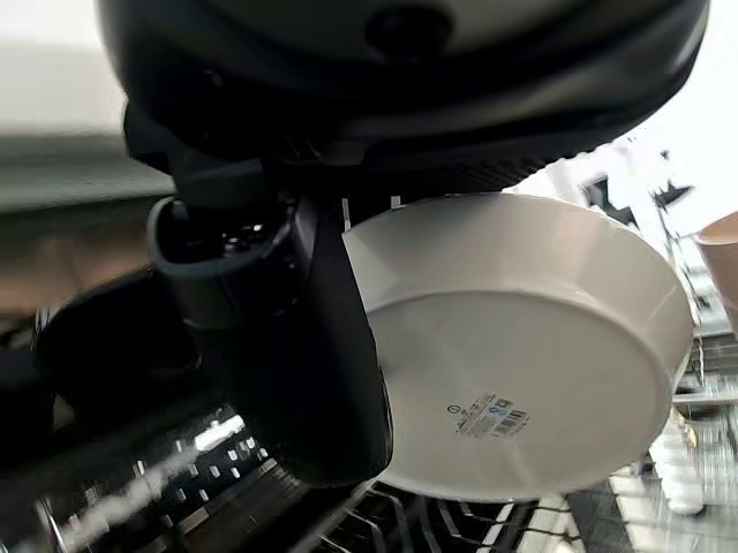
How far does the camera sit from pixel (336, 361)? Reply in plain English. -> That's 0.063 meters.
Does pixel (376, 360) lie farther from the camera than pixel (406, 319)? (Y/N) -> N
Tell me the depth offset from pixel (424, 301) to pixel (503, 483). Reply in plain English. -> Roughly 0.064 meters.
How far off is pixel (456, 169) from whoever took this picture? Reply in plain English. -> It's roughly 0.071 meters from the lens.
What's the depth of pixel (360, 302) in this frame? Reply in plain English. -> 0.073 meters or so.
